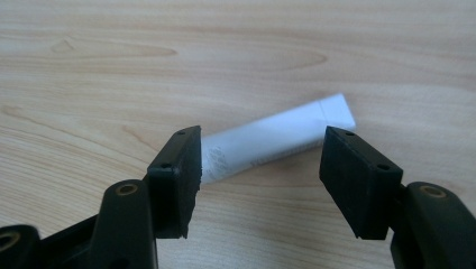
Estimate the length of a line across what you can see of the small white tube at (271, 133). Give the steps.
True size ≈ 2.2 cm
Edge pixels: (266, 117), (279, 157)
Apparent size = √((279 − 266)² + (157 − 117)²) = 42 px
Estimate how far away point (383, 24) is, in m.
0.138
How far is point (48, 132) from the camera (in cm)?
17.9
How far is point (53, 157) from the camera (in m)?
0.173
